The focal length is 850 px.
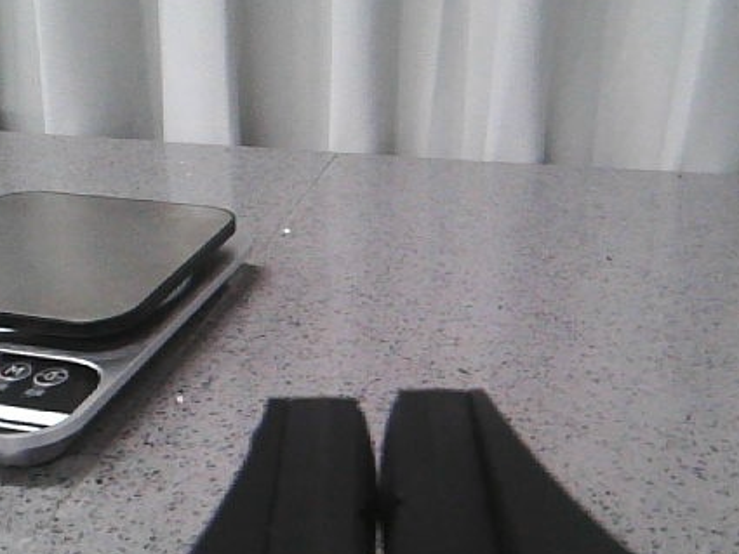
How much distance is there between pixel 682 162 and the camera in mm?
689

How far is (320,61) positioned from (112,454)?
1.586 ft

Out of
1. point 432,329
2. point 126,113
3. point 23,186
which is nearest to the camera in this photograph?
point 432,329

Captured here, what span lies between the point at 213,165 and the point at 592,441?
42.6cm

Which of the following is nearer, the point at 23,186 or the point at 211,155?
the point at 23,186

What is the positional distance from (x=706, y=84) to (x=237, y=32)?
0.380 meters

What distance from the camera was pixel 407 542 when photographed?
81mm

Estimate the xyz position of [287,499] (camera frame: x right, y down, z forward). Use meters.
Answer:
(-0.008, 0.022, 0.085)

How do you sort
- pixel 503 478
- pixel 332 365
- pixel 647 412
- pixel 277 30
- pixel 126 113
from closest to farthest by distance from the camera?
pixel 503 478
pixel 647 412
pixel 332 365
pixel 277 30
pixel 126 113

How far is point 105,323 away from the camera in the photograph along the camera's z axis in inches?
12.87

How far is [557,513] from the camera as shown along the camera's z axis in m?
0.081

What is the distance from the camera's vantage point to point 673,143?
0.688m

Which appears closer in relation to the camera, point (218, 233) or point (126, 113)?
point (218, 233)

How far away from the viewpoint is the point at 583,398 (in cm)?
35.3

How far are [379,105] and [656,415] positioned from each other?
43.6cm

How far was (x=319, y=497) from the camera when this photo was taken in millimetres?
85

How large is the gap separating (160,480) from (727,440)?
0.208m

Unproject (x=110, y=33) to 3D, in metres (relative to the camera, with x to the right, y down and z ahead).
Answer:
(-0.227, -0.213, 0.739)

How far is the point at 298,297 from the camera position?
438mm

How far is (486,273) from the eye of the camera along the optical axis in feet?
1.559

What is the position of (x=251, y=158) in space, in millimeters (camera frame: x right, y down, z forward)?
(-97, -97, 693)

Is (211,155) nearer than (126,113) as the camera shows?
Yes

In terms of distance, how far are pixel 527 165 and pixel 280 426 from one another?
61.8 cm
